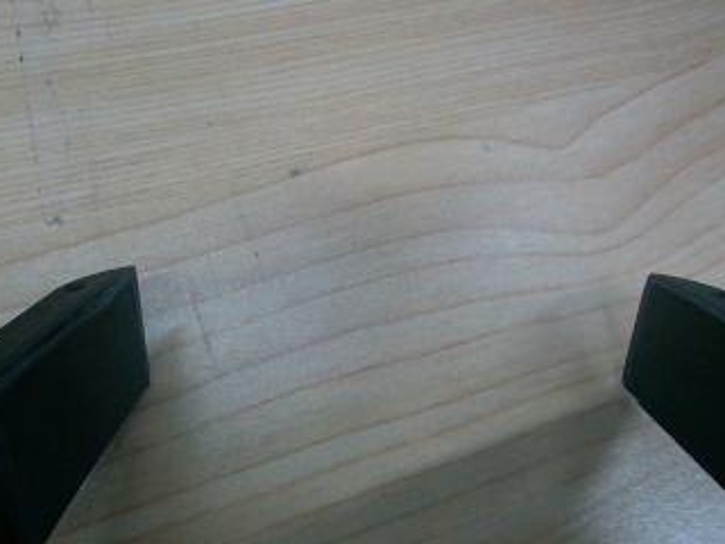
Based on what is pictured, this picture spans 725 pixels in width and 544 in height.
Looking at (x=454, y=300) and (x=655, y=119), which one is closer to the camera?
(x=454, y=300)

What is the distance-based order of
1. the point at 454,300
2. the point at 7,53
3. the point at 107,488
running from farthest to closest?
the point at 7,53 > the point at 454,300 > the point at 107,488

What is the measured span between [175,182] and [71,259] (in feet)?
0.10

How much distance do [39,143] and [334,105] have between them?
0.07 meters

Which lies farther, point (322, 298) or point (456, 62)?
point (456, 62)

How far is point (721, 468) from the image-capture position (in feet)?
0.24

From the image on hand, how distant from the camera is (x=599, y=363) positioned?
0.10 m

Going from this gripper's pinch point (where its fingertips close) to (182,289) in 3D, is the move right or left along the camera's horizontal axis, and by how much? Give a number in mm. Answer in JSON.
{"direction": "left", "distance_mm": 43}

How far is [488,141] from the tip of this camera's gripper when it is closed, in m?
0.05

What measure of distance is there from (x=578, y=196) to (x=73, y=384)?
11.4cm

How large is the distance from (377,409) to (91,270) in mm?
68

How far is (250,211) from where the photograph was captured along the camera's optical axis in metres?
0.11

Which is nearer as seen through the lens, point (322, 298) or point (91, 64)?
point (322, 298)

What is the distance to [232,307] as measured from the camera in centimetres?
10.3

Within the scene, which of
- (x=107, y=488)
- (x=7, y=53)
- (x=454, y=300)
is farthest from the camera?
(x=7, y=53)

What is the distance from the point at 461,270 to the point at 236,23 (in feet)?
0.32

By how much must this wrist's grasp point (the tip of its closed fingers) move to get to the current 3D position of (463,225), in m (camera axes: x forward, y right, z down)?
(0.003, 0.019, -0.018)

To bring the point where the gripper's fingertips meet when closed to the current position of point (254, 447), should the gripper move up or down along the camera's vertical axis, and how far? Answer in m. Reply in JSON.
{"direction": "down", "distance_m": 0.026}

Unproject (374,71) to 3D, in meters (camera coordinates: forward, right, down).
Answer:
(0.135, 0.003, -0.055)

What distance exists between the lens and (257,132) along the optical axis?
0.12 m

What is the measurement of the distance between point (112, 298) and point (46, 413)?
0.02 meters

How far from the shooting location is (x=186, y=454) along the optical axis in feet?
0.30

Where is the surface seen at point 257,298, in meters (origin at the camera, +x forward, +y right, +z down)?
(0.105, -0.023, 0.006)

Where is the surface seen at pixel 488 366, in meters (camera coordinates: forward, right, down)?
(0.103, 0.026, 0.019)

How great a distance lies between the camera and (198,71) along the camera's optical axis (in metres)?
0.13

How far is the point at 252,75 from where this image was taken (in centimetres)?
13.2

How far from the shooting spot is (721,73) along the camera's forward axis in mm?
145
